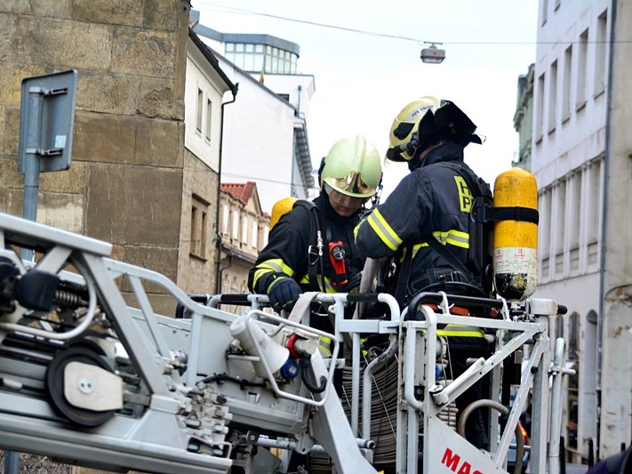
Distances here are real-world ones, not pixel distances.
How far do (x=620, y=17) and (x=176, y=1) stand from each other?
23379 mm

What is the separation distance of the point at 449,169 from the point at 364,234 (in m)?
0.67

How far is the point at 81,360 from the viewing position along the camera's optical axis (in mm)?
3983

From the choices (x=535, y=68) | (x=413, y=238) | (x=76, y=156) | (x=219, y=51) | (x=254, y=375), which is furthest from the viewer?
(x=219, y=51)

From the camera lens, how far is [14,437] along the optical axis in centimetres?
378

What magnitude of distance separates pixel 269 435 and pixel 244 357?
2.16 feet

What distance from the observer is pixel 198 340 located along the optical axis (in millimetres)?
4831

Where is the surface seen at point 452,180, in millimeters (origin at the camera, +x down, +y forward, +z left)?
(-293, 6361, -702)

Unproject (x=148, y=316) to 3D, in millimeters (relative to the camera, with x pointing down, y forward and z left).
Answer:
(295, 4593, 626)

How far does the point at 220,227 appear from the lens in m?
48.1

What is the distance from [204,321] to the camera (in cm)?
486

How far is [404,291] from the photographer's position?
20.4ft

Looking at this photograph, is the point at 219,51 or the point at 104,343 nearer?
the point at 104,343

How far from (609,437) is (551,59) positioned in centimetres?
1377

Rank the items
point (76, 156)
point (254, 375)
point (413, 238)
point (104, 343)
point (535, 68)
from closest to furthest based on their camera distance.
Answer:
point (104, 343) < point (254, 375) < point (413, 238) < point (76, 156) < point (535, 68)

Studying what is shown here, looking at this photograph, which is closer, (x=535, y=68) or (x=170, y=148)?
(x=170, y=148)

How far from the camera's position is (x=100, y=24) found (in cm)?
833

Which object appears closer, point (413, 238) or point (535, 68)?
point (413, 238)

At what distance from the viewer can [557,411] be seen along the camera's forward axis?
607 cm

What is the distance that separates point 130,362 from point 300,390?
1184 millimetres

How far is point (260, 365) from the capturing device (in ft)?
16.2

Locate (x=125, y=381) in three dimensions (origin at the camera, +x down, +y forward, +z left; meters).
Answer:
(0.49, 4.20, 0.65)

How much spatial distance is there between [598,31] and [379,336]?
27.8 metres
